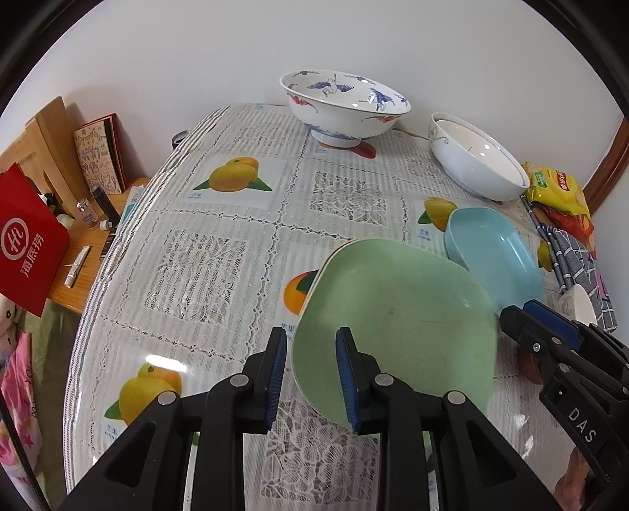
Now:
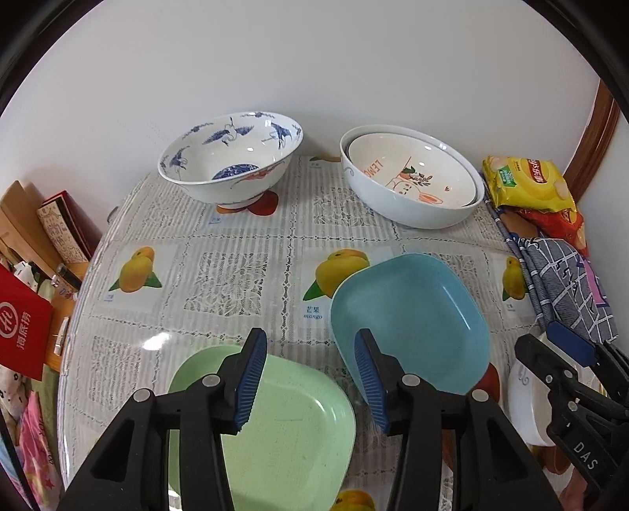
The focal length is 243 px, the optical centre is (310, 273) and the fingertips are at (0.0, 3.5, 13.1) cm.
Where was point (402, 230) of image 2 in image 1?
[471, 197]
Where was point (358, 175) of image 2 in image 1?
[452, 143]
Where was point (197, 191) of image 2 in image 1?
[325, 113]
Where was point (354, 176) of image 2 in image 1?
[447, 144]
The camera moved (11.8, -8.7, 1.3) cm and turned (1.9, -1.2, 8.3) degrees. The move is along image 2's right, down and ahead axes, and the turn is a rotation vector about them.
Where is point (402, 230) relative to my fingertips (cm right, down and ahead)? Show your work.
Same point in image 1: (471, 197)
Lens distortion: too large to triangulate
Depth ≈ 28.2 cm
Right of the camera ≈ 11.4 cm
Down from the camera ≈ -5.4 cm
Offset = (right, down, depth) - fingertips = (11.4, -5.4, 28.2) - (0.0, 3.5, 13.1) = (11.4, -8.9, 15.1) cm
Between the fingers? no
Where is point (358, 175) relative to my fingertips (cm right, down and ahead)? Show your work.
Same point in image 1: (452, 143)
Lens distortion: too large to triangulate
Depth ≈ 23.5 cm
Right of the camera ≈ 5.0 cm
Down from the camera ≈ -10.3 cm
Offset = (right, down, depth) - fingertips = (5.0, -10.3, 23.5) - (0.0, 3.5, 13.1) = (5.0, -13.8, 10.4) cm
Between the fingers? no
